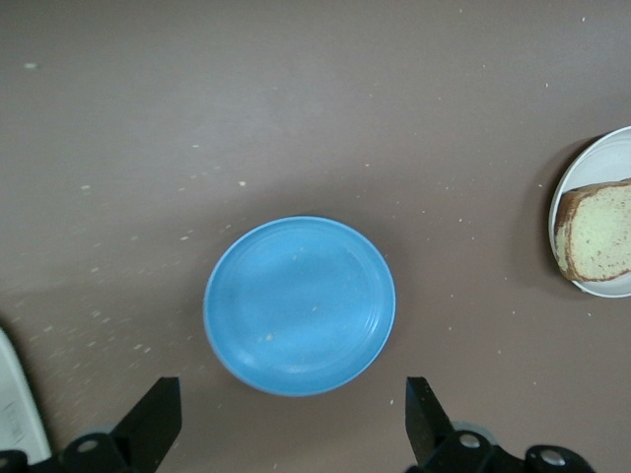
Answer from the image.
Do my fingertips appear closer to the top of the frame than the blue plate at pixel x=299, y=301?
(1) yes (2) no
2
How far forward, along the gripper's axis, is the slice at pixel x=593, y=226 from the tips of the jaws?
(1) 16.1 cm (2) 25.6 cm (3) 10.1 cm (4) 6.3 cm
2
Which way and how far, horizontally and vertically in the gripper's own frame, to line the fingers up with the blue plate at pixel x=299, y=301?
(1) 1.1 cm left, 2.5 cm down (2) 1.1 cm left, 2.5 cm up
1
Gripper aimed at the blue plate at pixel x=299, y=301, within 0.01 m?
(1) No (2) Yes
1
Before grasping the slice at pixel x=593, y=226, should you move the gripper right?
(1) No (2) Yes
2
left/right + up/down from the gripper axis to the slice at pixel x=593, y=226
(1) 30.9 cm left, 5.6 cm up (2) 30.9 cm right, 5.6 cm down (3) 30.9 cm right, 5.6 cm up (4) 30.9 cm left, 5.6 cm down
3
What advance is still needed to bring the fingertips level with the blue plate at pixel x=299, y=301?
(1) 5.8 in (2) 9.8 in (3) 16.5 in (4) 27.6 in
2
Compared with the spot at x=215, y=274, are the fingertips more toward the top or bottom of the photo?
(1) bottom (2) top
1
